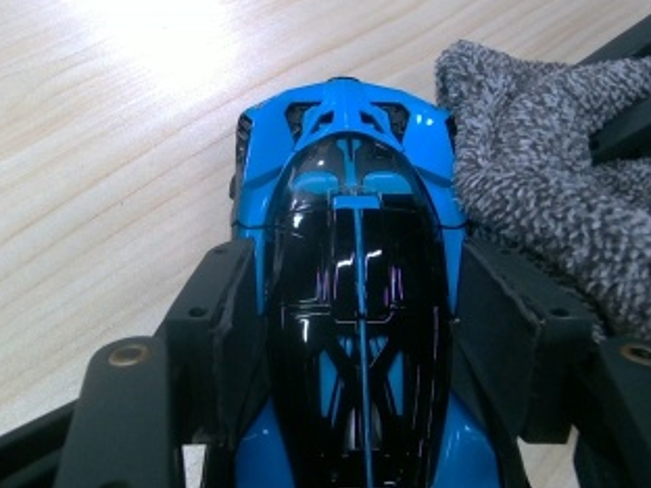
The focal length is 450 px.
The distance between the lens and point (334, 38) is 7 inches.
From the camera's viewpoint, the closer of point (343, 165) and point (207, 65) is point (343, 165).
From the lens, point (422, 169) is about 5 inches away.
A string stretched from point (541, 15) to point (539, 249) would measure 6 inches.
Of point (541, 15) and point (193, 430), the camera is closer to point (193, 430).
